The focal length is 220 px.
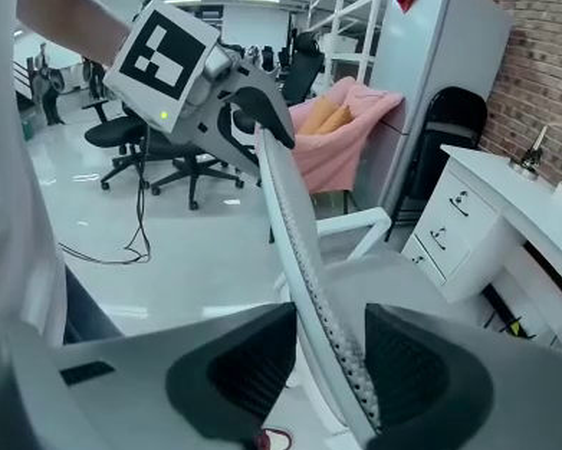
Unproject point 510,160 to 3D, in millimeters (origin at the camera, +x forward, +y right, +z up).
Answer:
(610, 1020, 270)

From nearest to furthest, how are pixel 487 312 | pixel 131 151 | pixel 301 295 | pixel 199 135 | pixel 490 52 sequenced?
pixel 301 295 < pixel 199 135 < pixel 490 52 < pixel 487 312 < pixel 131 151

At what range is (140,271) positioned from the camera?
1.15m

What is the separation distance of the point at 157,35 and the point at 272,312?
19.4 cm

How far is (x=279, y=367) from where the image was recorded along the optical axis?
0.303 feet

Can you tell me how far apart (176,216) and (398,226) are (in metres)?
1.53

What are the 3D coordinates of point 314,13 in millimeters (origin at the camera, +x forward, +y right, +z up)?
(2862, 387, 3790)

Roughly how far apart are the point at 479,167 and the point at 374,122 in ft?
1.78

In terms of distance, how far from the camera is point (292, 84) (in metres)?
1.64

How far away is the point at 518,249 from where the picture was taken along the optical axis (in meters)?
0.67

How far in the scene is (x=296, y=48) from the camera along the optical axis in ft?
4.95

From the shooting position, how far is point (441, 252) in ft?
2.55

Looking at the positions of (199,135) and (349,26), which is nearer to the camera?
(199,135)

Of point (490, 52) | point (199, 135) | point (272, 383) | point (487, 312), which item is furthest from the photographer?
point (487, 312)

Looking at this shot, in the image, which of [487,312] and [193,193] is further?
[193,193]

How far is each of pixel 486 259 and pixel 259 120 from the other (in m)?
1.03

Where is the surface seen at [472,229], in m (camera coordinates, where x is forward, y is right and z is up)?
(0.611, 0.694, -0.036)

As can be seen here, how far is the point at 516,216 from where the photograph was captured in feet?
1.36

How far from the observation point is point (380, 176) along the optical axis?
1162 millimetres

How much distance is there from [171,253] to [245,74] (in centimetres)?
123.5

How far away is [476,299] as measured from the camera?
0.93 meters

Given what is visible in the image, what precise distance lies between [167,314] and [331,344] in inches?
44.24
